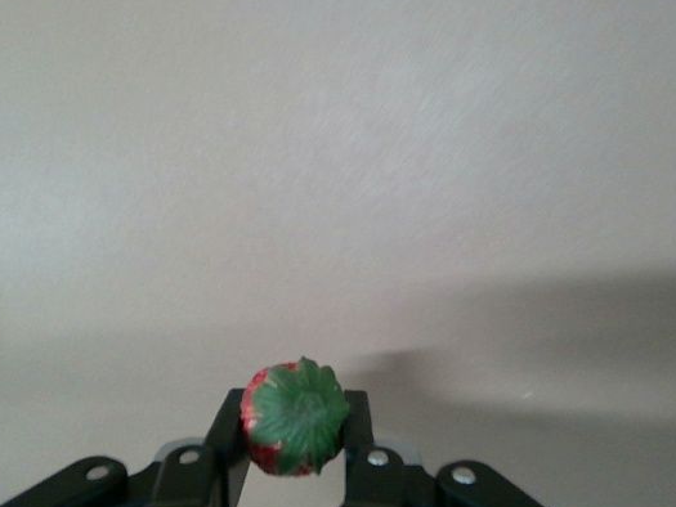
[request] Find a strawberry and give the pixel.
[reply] <294, 417>
